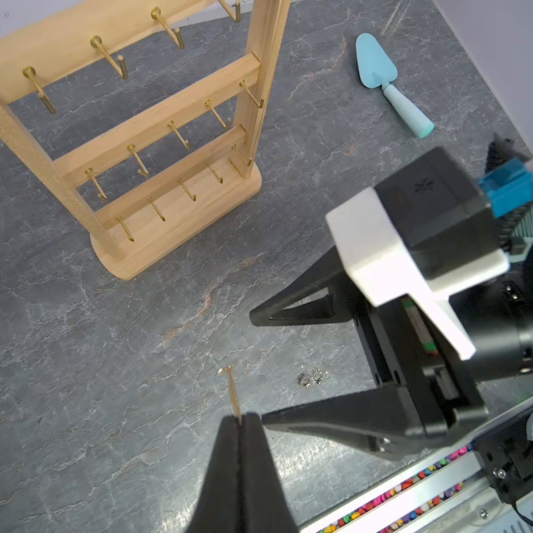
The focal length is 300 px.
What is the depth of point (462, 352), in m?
0.134
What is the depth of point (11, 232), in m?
0.406
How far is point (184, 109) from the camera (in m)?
0.262
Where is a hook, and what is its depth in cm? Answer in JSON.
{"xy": [97, 45], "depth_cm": 16.9}
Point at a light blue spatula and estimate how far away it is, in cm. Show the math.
Pixel: (378, 73)
Opposite edges: (356, 41), (420, 137)
Size in pixels = √((420 - 356)² + (137 - 41)²) = 115 px
Real size ≈ 19.5 cm
Depth = focal length × real size / size in pixels = 300 × 19.5 / 115 = 50.9 cm
